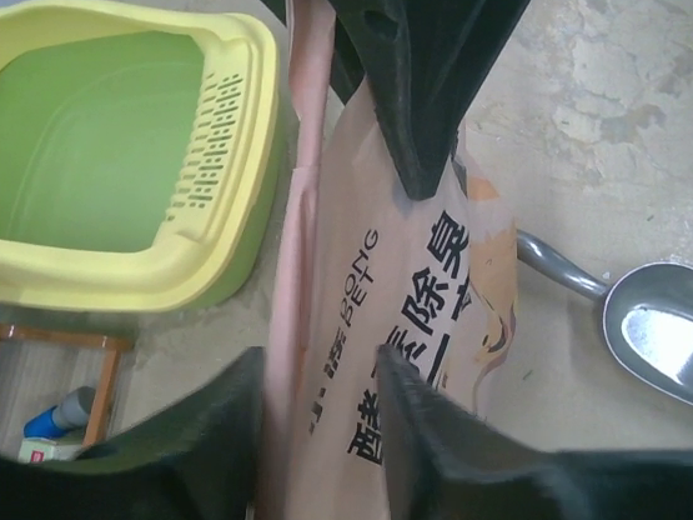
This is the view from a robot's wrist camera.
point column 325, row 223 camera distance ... 127 mm.
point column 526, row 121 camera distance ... 416 mm.
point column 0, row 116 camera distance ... 527 mm.
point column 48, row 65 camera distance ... 524 mm.
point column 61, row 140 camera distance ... 568 mm.
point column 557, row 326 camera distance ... 357 mm.
